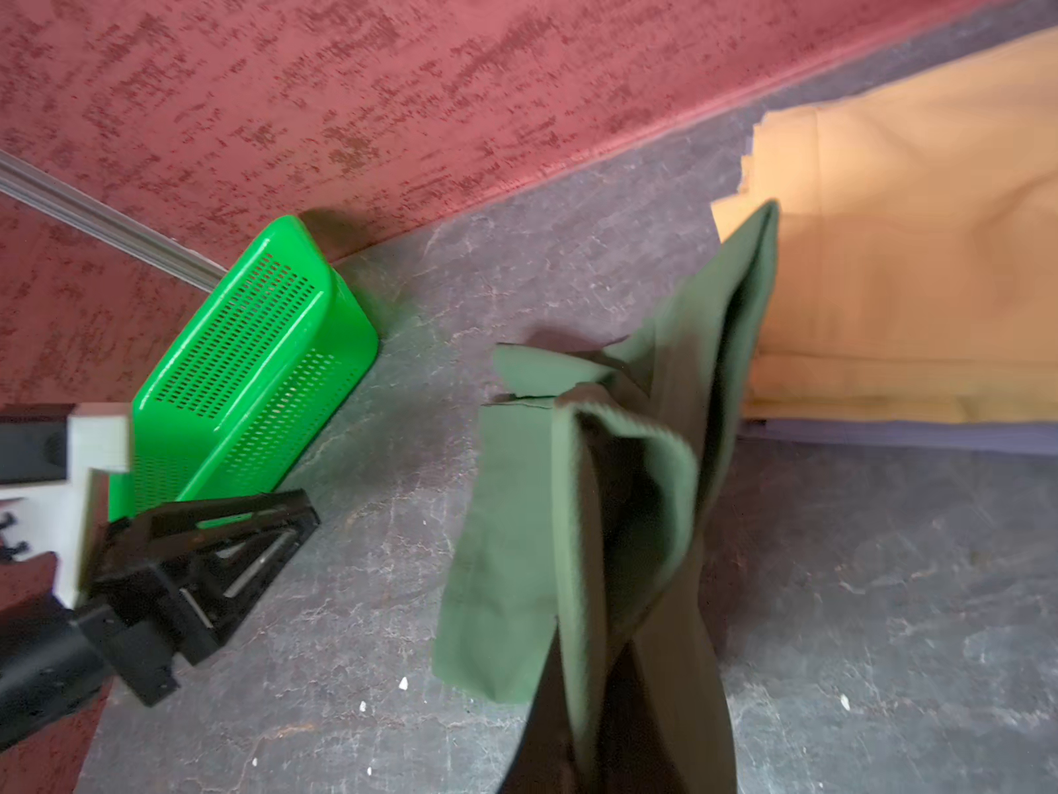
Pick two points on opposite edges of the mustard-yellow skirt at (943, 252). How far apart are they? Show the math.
Physical size ≈ 21.1 cm
Opposite edges: (909, 77), (983, 449)
Apparent size = √((983 − 909)² + (449 − 77)²) = 379 px
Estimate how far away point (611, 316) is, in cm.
40.1
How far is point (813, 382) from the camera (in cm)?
24.9
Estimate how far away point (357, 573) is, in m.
0.439
